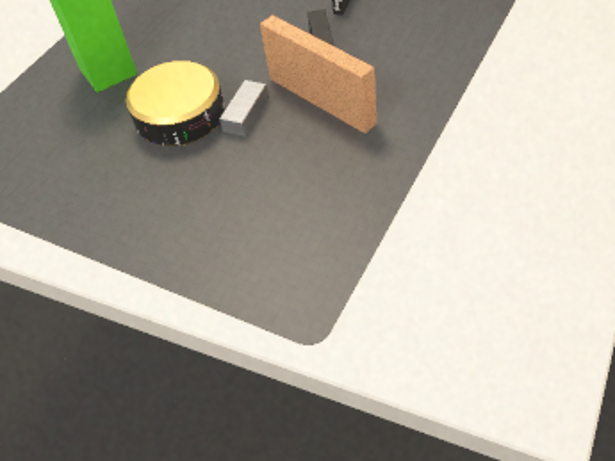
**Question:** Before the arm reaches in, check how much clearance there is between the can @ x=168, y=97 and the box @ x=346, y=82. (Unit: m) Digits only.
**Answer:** 0.052

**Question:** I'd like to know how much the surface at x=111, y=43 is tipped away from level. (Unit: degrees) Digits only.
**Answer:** 90

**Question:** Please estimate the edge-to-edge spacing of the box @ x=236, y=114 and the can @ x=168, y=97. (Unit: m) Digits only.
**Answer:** 0.006

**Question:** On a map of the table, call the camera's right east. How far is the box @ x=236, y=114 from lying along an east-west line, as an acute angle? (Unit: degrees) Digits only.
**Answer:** 68

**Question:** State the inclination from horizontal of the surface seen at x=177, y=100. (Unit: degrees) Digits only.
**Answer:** 0

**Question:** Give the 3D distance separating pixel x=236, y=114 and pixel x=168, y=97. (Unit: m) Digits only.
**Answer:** 0.062

